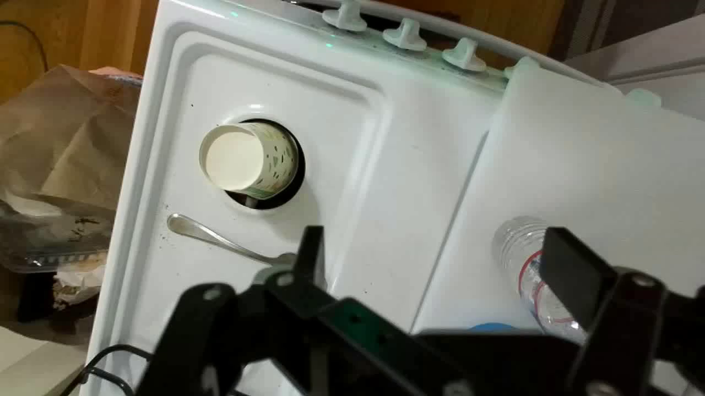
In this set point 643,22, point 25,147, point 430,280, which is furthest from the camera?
point 643,22

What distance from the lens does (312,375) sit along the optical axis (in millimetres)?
99

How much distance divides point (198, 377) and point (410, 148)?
35.6 cm

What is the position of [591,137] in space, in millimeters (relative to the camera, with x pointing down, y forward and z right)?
(-60, 390, 228)

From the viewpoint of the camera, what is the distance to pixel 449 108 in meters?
0.404

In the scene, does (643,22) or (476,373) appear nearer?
(476,373)

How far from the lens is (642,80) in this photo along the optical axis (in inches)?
27.63

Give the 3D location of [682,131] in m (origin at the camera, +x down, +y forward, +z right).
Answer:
(-0.065, 0.384, 0.310)

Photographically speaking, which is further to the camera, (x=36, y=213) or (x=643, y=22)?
(x=643, y=22)

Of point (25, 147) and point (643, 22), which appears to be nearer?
point (25, 147)

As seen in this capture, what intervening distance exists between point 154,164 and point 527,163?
391 mm

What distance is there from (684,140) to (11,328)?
0.881 m

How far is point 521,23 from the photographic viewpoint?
129.8 centimetres

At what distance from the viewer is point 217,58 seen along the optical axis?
1.407 feet

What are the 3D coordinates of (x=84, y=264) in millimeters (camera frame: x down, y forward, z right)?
(105, 654, -438)

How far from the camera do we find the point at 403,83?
402mm

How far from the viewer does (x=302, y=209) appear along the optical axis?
0.454 m

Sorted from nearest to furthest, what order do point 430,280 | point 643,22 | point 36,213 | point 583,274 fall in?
1. point 583,274
2. point 430,280
3. point 36,213
4. point 643,22

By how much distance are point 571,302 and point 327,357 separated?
0.090 meters

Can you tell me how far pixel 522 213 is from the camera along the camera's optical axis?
407 mm

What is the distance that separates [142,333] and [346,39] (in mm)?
420

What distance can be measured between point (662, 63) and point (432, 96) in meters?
0.503

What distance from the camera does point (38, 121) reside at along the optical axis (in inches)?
22.60
